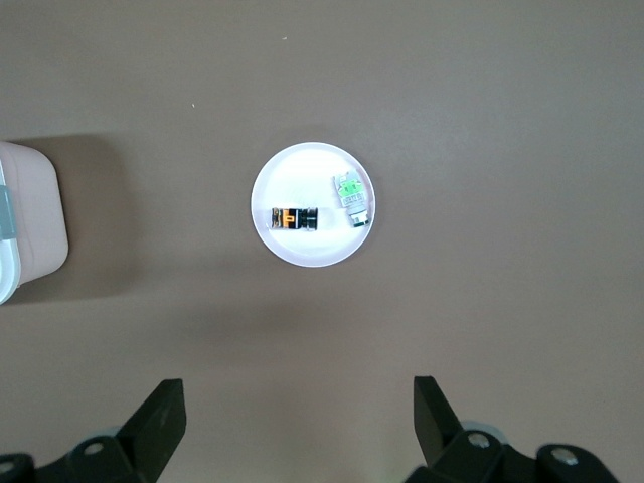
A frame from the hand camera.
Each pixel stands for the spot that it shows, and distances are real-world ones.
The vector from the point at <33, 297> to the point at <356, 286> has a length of 52.5 cm.
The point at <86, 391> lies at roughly 64.6 cm from the camera.
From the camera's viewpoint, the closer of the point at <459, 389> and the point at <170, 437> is the point at <170, 437>.
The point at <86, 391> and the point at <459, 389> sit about 61.6 cm from each other.
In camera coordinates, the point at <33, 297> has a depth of 62.9 cm.
